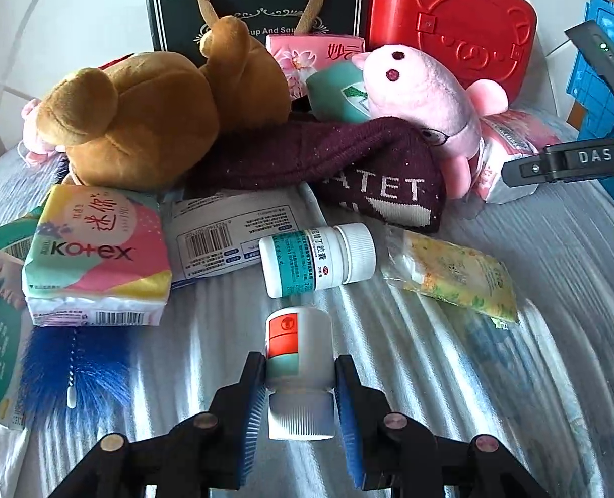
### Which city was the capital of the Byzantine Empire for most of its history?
Constantinople

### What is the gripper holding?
A white bottle with a ridged cap

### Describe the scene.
Assorted items are piled on a shiny, wrinkled silvery cloth, including brown and pink plush toys, a maroon knit item, a Kotex pack and a yellow packet. Two white bottles are near the middle, one of them between black gripper jaws. A red case and a black box stand at the back.

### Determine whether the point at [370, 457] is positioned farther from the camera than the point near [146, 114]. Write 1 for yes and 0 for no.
0

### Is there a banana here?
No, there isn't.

